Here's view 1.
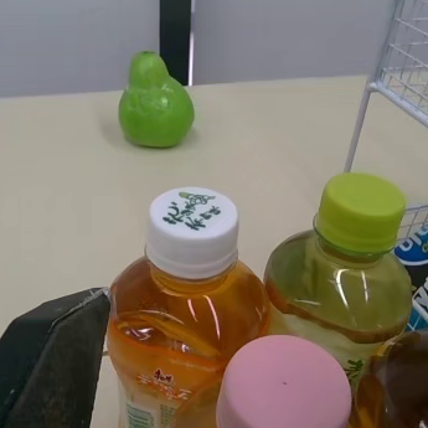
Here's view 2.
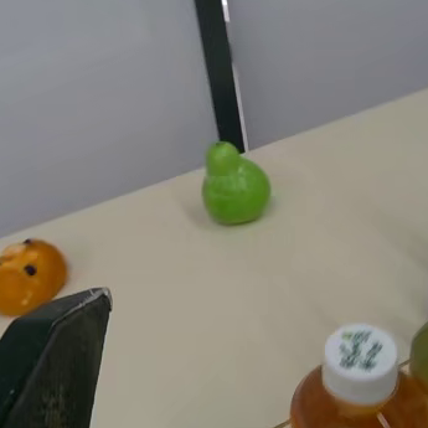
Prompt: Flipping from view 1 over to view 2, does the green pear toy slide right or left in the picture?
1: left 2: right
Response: 2: right

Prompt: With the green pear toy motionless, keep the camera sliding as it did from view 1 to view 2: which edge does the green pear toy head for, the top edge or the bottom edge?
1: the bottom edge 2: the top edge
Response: 1: the bottom edge

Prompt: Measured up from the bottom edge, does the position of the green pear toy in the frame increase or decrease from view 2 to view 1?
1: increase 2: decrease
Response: 1: increase

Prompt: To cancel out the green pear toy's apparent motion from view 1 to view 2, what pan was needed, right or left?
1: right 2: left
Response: 1: right

